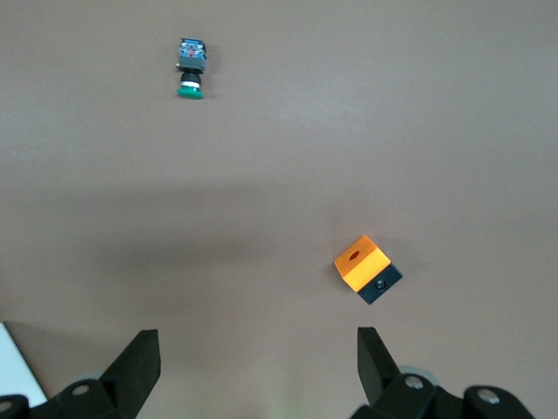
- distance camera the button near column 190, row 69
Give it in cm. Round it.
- 49 centimetres.
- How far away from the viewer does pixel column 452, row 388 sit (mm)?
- 647 millimetres.
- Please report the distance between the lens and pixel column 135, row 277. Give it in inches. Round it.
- 23 inches.
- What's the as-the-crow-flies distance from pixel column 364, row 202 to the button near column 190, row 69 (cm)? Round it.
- 34 centimetres.
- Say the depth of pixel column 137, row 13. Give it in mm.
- 496 millimetres.
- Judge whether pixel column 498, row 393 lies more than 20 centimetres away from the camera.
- No.
